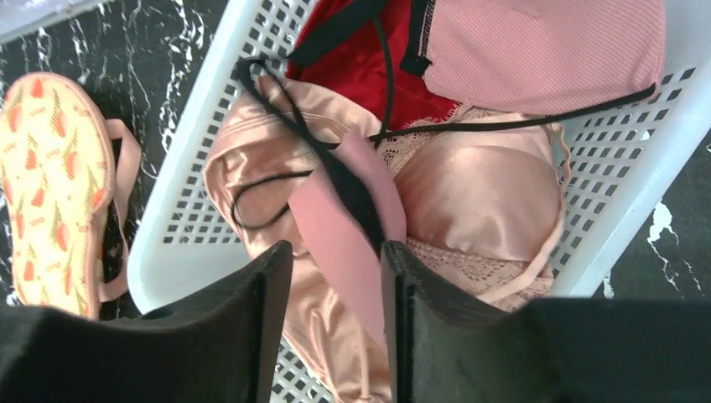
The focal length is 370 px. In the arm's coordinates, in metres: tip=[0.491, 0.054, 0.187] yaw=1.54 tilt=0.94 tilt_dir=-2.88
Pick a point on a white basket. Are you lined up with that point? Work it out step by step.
White basket: at (633, 143)
Going straight down, the gripper lands at: (376, 236)
Gap right in the image ≈ 0.129 m
Gap up in the image ≈ 0.048 m
Image right, in the arm's axes = (cos(yaw), sin(yaw)) = (cos(1.54), sin(1.54)) = (0.031, 1.000)
Image up, in the arm's axes = (-sin(yaw), cos(yaw)) = (-1.000, 0.031)
Move = gap right * image right + gap up * image up = 0.129 * (0.031, 1.000) + 0.048 * (-1.000, 0.031) = (-0.044, 0.130) m
Target = tip + move = (0.491, 0.054) + (-0.044, 0.130) = (0.447, 0.184) m
Length of the move = sqrt((-0.044)^2 + 0.130^2) = 0.137 m
Lined up (within 0.02 m)? 0.137 >= 0.02, so no
